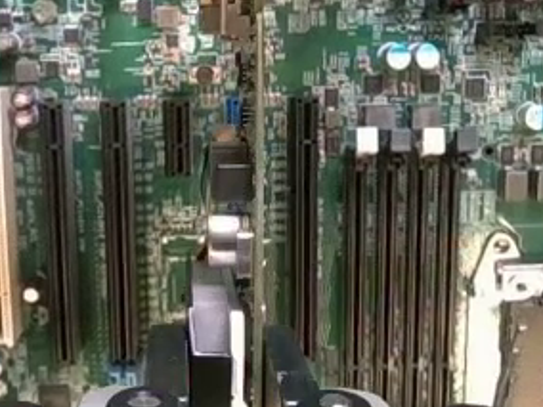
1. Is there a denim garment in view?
no
